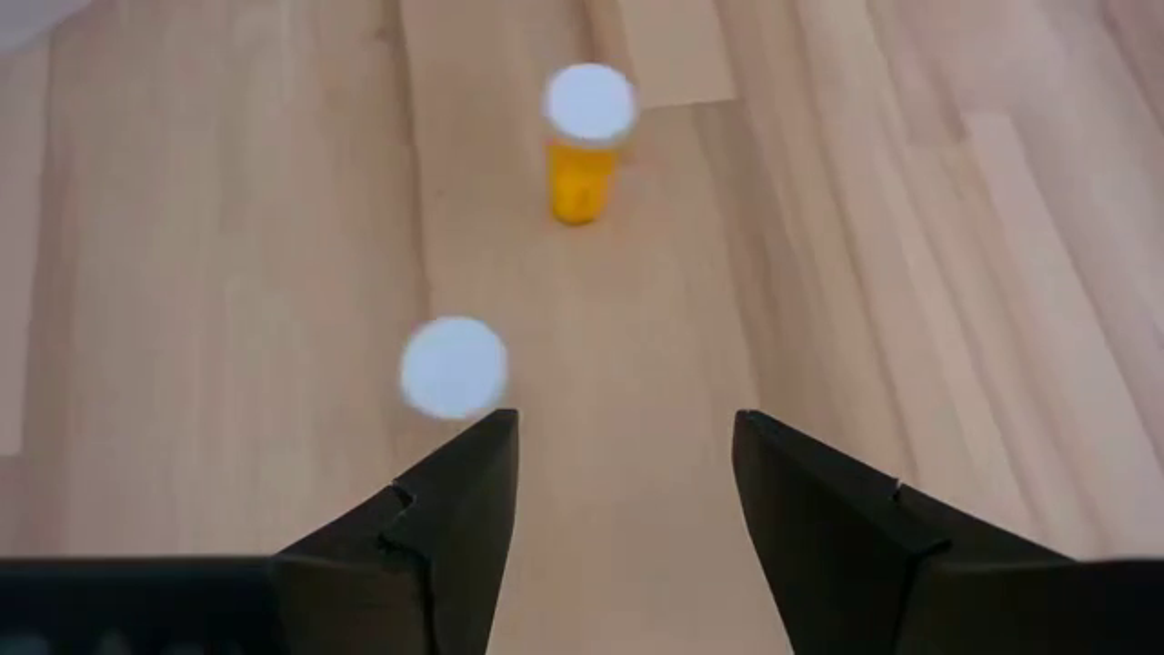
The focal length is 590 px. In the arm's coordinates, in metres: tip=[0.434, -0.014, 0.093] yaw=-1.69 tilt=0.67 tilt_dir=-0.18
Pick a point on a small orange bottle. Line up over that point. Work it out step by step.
Small orange bottle: pixel (592, 111)
Where the gripper would land: (593, 472)
Error right in the picture ≈ -0.005 m
Error up in the picture ≈ 0.096 m
Picture right, in the arm's axes = (cos(yaw), sin(yaw)) = (cos(-1.69), sin(-1.69)) = (-0.119, -0.993)
Picture up, in the arm's axes = (-sin(yaw), cos(yaw)) = (0.993, -0.119)
Move = error right · picture right + error up · picture up = -0.005 · (-0.119, -0.993) + 0.096 · (0.993, -0.119) = (0.096, -0.006) m
New position = tip + move = (0.434, -0.014) + (0.096, -0.006) = (0.530, -0.020) m
Length of the move = √(0.096² + (-0.006)²) = 0.096 m
Lined up before the move (within 0.02 m)? 0.096 ≥ 0.02, so no
